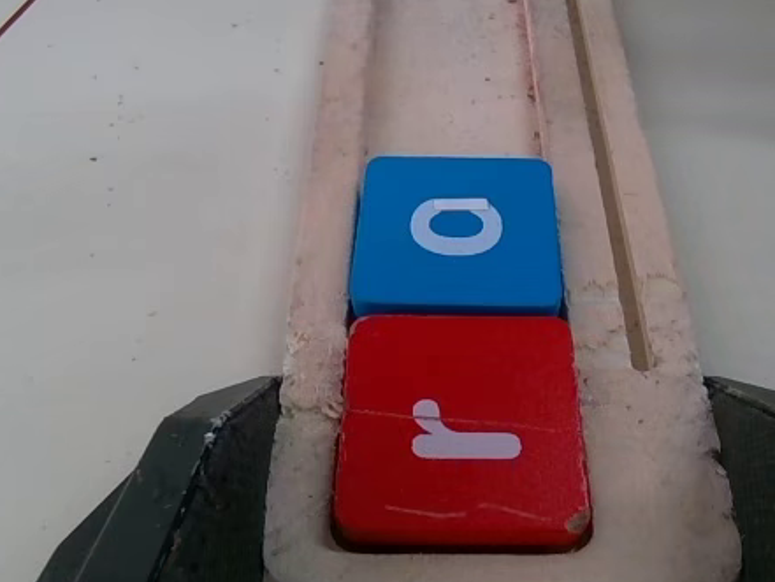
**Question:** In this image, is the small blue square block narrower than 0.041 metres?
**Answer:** Yep

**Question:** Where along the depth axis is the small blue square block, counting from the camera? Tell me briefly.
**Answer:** The depth is 0.108 metres.

